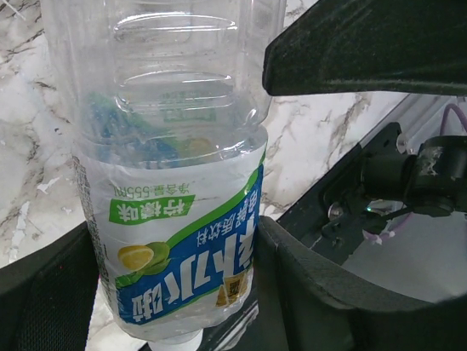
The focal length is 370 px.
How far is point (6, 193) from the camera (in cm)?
27.3
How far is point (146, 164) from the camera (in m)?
0.101
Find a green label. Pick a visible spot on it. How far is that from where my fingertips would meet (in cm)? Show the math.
Where the fingertips would meet: at (177, 223), depth ~ 14.9 cm
Green label: at (130, 213), depth ~ 10.7 cm
Ahead = object depth - fingertip depth = 10.7 - 14.9 = -4.2 cm
Right of the fingertips ~ -1.1 cm
Down from the fingertips ~ -0.8 cm
Distance = sqrt(ahead**2 + right**2 + down**2) = sqrt((-4.2)**2 + (-1.1)**2 + (-0.8)**2) = 4.4 cm
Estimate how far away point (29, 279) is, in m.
0.083
